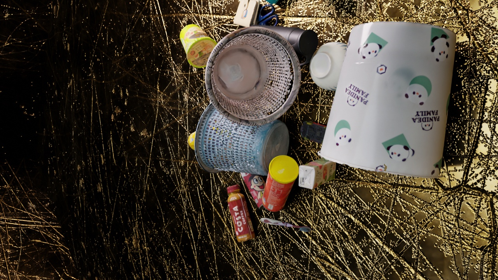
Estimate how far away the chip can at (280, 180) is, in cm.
92.6
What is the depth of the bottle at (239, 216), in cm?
113.1
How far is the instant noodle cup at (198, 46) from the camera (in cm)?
119.5
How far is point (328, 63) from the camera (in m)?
0.815
